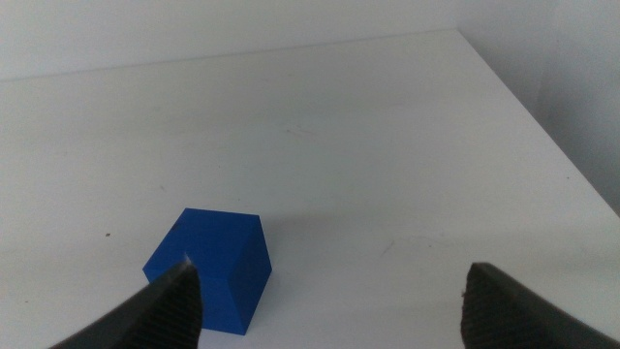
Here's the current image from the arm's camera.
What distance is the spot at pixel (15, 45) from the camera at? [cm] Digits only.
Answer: 59.0
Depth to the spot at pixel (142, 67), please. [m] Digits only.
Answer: 0.606
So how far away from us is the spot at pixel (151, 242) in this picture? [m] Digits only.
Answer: 0.322
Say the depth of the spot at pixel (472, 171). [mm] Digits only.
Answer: 344
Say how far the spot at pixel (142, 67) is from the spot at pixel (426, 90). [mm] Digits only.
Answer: 385
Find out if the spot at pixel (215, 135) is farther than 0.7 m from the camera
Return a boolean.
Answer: false
